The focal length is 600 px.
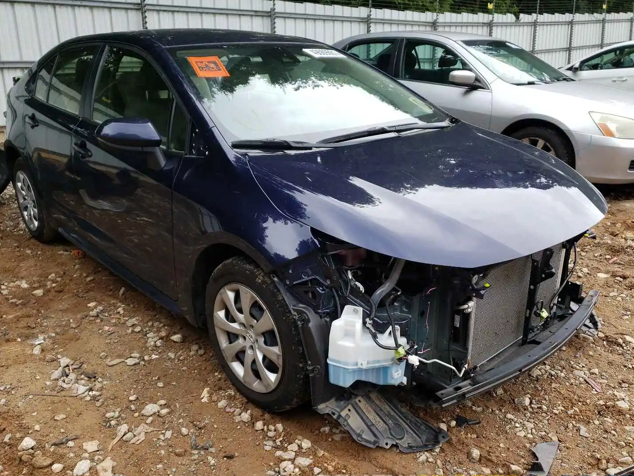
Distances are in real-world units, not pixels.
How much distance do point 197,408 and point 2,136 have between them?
7272mm

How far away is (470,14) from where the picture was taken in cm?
1532

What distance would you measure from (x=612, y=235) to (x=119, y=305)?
4119mm

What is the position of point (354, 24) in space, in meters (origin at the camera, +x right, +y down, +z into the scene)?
(0.78, -4.39, 12.48)

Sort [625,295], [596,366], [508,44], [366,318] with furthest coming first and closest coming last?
[508,44], [625,295], [596,366], [366,318]

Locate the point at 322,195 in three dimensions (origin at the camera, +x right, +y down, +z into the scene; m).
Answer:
(0.02, -0.18, 2.54)

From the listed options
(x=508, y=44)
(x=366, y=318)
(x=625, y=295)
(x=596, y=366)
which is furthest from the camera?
(x=508, y=44)

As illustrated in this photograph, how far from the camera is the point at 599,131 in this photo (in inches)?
225

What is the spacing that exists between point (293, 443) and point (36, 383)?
4.85 ft

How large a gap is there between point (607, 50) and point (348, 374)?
9740 mm

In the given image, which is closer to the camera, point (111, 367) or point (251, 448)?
point (251, 448)

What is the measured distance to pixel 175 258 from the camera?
3120mm

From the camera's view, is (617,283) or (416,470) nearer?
(416,470)

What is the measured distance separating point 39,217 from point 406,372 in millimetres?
3563

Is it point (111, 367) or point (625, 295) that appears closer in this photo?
point (111, 367)

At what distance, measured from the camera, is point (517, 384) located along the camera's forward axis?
10.3ft

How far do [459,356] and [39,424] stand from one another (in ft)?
6.50

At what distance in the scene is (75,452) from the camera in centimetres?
266

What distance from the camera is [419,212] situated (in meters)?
2.48

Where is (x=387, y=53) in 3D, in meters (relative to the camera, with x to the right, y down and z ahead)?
(0.84, -2.20, 7.23)

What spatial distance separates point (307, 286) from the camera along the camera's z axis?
250 cm

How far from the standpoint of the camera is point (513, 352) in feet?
9.14

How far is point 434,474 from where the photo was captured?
250cm
